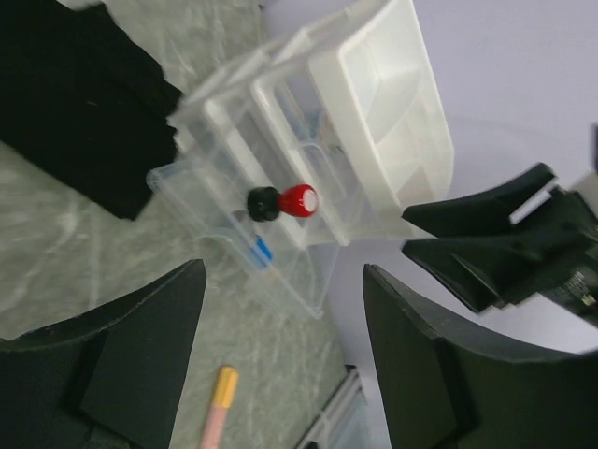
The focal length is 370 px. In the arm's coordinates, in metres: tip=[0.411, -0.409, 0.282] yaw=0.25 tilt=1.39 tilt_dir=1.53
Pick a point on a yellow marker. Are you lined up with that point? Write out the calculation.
Yellow marker: at (227, 383)
Going straight down, the gripper lands at: (11, 306)
Gap right in the picture: about 0.234 m
Gap up in the picture: about -0.063 m
Picture right, in the arm's axes = (cos(yaw), sin(yaw)) = (cos(0.25), sin(0.25)) = (0.969, 0.247)
Picture up, in the arm's axes = (-sin(yaw), cos(yaw)) = (-0.247, 0.969)
Move = gap right * picture right + gap up * picture up = 0.234 * (0.969, 0.247) + (-0.063) * (-0.247, 0.969) = (0.242, -0.003) m
New position = tip + move = (0.411, -0.409) + (0.242, -0.003) = (0.653, -0.412) m
Length of the move = sqrt(0.242^2 + (-0.003)^2) = 0.242 m
Lined up (within 0.02 m)? 0.242 >= 0.02, so no
